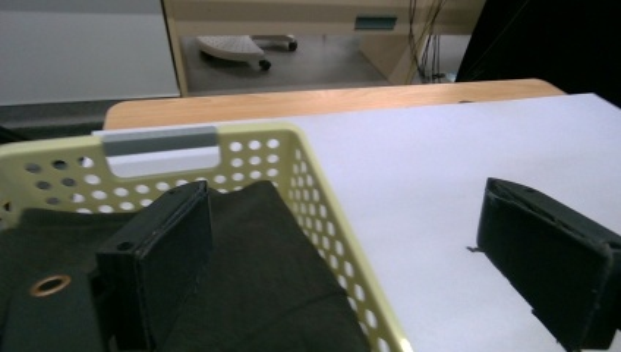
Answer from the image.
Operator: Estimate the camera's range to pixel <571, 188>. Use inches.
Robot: 14.7 in
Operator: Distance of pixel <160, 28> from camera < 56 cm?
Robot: No
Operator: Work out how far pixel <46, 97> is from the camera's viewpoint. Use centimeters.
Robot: 121.9 cm
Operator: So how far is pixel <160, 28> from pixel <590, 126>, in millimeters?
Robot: 1307 mm
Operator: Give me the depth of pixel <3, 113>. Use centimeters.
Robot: 121.4 cm
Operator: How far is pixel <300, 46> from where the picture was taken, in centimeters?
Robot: 209.5 cm
